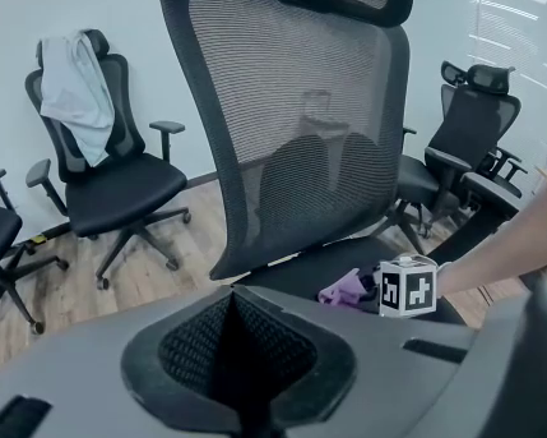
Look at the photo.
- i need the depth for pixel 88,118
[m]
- 0.532 m
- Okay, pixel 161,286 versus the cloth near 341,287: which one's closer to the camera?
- The cloth near 341,287
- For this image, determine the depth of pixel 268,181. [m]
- 0.295 m
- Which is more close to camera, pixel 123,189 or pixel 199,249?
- Pixel 123,189
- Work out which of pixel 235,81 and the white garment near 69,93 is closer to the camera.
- Pixel 235,81
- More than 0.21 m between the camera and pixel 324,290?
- Yep
